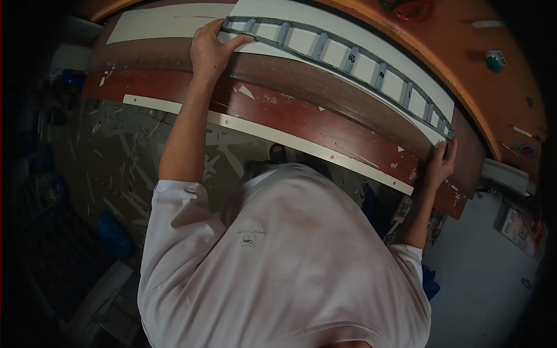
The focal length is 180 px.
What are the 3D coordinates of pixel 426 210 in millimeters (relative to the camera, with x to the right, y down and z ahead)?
(360, 71, 332)

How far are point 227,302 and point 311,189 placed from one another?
0.788 feet

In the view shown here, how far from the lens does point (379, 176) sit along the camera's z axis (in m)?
0.357

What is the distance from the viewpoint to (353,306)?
137 mm

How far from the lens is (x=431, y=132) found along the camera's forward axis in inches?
12.33

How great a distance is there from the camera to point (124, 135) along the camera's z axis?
1191 mm

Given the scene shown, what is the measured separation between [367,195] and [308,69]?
132.2 centimetres

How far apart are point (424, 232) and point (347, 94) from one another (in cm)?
37.4

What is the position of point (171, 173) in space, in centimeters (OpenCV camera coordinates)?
(-18.4, -1.4, 25.4)

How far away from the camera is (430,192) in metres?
0.328

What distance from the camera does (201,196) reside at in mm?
284

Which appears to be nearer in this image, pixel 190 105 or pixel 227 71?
pixel 190 105

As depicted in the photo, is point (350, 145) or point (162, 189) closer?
point (162, 189)

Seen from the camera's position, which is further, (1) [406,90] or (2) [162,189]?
(1) [406,90]

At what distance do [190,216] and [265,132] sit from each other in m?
0.205

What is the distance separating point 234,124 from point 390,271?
0.361 meters

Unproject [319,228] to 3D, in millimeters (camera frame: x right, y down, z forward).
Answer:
(50, 63, 232)

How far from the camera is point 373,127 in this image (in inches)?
12.85

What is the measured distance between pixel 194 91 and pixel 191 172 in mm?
141

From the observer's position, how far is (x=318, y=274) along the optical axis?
16.6 cm

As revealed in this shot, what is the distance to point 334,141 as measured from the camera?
0.356m
